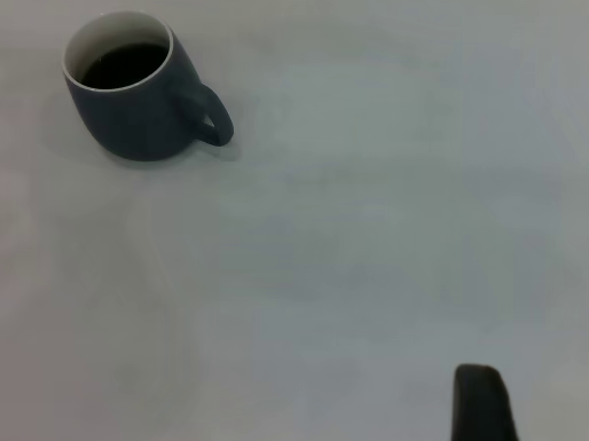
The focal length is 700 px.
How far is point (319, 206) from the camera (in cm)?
54.1
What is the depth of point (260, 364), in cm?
48.0
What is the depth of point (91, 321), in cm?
49.7
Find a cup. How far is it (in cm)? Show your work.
Pixel: (143, 119)
Edges: (89, 130), (189, 61)
Span in the image = √((189 - 89)² + (130 - 61)²) = 121 px
Physical span ≈ 9.2 cm
Depth = focal length × physical span / span in the image = 700 × 9.2 / 121 = 53.2 cm
